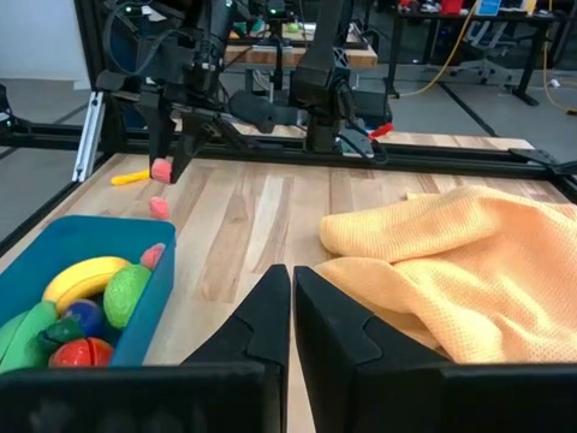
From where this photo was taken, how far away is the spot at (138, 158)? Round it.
26 inches
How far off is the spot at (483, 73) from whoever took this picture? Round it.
174 inches
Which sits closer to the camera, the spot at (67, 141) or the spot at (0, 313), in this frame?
the spot at (0, 313)
